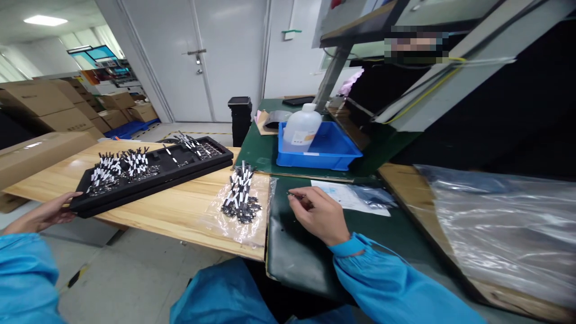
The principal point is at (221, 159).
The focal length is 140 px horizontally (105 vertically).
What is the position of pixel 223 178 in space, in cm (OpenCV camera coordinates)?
(0.8, 8.7, 48.0)

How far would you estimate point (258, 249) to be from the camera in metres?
0.294

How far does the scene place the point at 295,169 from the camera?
46.2 centimetres

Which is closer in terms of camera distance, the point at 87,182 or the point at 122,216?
the point at 122,216

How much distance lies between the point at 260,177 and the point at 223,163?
14.5cm

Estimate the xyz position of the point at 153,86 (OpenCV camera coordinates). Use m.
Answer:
(-1.111, -1.561, 2.347)

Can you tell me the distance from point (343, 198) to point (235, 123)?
96.9 cm

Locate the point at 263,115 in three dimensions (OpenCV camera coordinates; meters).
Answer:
(0.235, -0.320, 0.798)

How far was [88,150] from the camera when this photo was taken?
0.785m

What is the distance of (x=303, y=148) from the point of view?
1.625ft

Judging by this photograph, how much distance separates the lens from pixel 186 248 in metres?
0.889

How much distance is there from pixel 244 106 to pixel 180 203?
38.87 inches

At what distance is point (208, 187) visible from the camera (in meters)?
0.459

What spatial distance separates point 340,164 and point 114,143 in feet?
3.342

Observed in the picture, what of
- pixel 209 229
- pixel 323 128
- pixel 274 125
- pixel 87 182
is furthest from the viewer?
pixel 274 125

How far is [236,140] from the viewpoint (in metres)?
1.222

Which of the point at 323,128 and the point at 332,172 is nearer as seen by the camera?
the point at 332,172

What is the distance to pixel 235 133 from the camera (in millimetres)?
1207

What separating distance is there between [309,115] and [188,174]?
1.468 feet

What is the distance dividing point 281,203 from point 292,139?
26.8 cm

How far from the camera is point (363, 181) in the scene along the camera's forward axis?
1.370ft

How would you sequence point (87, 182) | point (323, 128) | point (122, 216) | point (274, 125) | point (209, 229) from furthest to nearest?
point (274, 125) > point (323, 128) > point (87, 182) > point (122, 216) > point (209, 229)

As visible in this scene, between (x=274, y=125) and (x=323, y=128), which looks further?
(x=274, y=125)
